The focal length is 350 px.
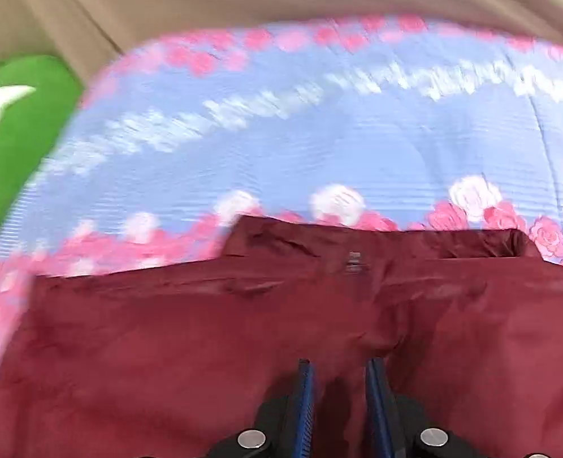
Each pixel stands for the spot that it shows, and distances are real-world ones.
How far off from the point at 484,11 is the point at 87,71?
0.598 m

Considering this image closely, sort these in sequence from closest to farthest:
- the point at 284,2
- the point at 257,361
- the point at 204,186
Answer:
the point at 257,361 → the point at 204,186 → the point at 284,2

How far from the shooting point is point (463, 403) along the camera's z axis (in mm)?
96

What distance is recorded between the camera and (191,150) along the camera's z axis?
14.31 inches

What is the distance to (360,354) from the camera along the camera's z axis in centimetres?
12.7

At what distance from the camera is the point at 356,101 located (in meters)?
0.308

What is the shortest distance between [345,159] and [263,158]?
76 millimetres

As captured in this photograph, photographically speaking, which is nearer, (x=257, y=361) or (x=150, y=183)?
(x=257, y=361)

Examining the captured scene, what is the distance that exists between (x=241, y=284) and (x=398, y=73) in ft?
0.869

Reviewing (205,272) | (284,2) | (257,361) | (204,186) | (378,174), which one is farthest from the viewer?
(284,2)

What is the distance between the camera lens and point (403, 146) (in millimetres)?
261

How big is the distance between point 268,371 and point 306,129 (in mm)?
234

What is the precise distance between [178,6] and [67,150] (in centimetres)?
25.3

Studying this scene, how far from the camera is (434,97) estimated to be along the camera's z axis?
27.6cm

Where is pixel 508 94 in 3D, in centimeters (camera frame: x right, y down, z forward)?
(19.5, -13.1, 25.0)

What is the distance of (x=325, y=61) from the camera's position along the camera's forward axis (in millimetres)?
366

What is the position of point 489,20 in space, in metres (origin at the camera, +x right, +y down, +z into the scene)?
(0.230, -0.264, 0.312)

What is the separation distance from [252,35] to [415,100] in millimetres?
254

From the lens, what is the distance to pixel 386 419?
0.075 metres

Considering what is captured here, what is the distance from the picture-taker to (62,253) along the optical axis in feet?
1.089

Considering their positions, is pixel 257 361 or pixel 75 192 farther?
pixel 75 192

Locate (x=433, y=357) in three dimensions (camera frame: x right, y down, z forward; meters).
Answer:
(0.055, 0.046, 0.114)

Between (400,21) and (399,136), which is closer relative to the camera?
(399,136)
